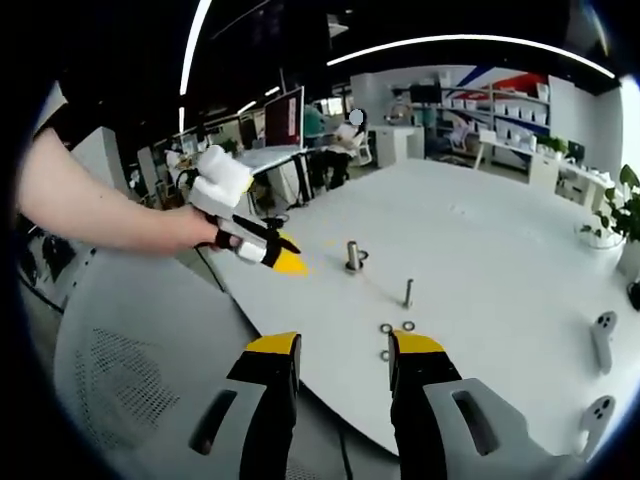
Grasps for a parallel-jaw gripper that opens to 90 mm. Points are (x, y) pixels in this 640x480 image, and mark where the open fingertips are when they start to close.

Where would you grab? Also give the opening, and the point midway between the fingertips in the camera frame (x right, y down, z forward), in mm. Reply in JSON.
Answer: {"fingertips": [[339, 259], [367, 254]], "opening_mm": 54, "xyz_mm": [33, 30, 389]}

